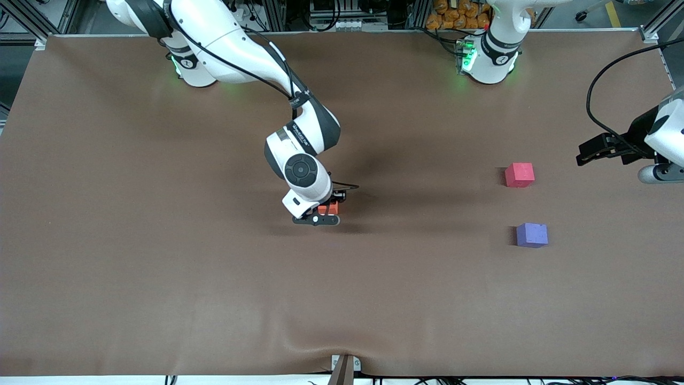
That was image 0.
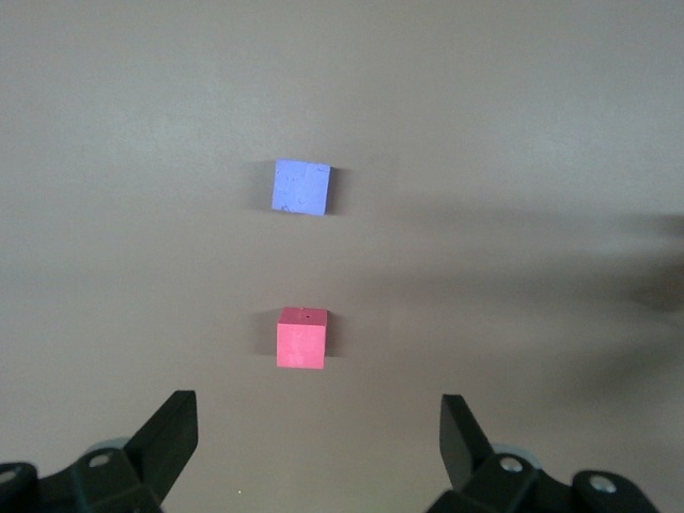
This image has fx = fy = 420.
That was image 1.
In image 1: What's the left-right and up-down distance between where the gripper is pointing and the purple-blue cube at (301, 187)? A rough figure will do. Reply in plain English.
Before approaching the purple-blue cube at (301, 187), the arm must first move 2 inches left and 5 inches up.
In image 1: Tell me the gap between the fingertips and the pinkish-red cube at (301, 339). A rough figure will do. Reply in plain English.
Distance from the claw tips to the pinkish-red cube at (301, 339) is estimated at 14 inches.
